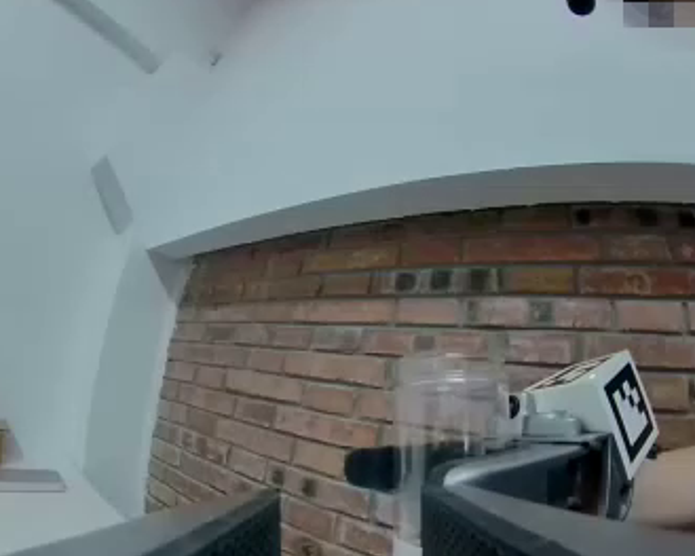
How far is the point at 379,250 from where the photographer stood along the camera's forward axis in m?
0.656

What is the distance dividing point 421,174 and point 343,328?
31.8cm

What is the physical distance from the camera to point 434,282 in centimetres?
57.2

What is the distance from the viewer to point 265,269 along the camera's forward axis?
0.803 meters

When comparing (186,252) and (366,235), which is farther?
(186,252)

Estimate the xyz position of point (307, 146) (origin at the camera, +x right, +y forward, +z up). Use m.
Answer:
(-0.081, 0.647, 0.269)

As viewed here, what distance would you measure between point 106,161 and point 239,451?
89.4 cm

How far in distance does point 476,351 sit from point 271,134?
0.651 meters

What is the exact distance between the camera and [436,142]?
0.501 m

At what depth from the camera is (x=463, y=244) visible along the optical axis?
1.881 feet

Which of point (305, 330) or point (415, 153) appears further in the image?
point (305, 330)

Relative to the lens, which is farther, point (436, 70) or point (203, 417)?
point (203, 417)

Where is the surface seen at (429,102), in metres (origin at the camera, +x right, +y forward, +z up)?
(0.142, 0.542, 0.315)

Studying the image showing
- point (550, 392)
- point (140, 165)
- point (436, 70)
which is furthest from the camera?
point (140, 165)

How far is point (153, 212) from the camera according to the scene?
0.866 m

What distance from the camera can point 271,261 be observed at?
2.634 ft

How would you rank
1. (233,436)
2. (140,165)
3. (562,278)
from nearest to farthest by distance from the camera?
(562,278) < (233,436) < (140,165)

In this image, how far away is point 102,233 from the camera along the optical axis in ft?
2.941

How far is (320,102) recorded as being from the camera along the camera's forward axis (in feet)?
2.283

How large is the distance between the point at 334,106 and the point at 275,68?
0.405 metres

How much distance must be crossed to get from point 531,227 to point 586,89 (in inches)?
9.65

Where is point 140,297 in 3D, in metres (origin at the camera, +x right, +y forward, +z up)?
(-0.612, 0.856, -0.037)

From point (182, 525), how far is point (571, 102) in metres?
0.620
